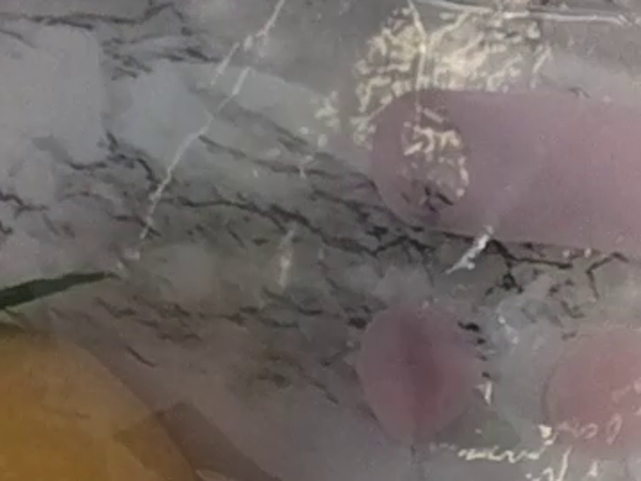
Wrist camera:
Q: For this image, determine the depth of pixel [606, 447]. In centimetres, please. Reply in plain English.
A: Measured from the camera, pixel [606, 447] is 10.9 cm away.
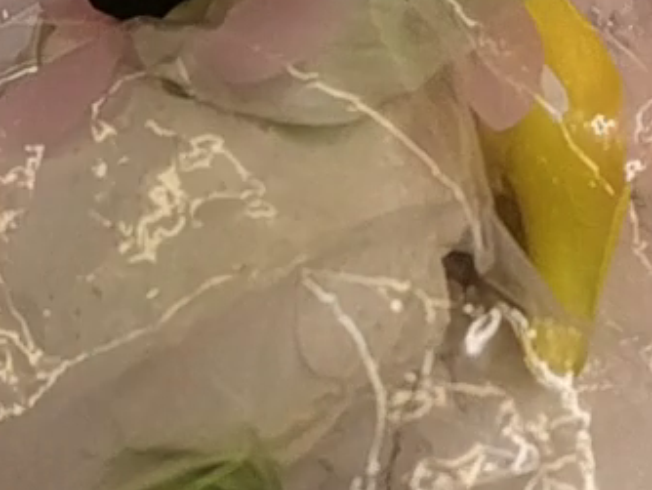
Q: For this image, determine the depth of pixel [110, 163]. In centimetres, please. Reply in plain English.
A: Measured from the camera, pixel [110, 163] is 13.3 cm away.
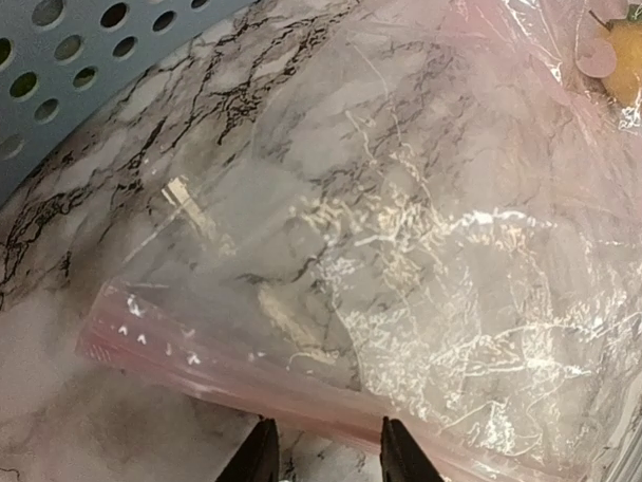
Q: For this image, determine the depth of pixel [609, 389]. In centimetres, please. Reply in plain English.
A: Measured from the camera, pixel [609, 389] is 14.9 cm away.
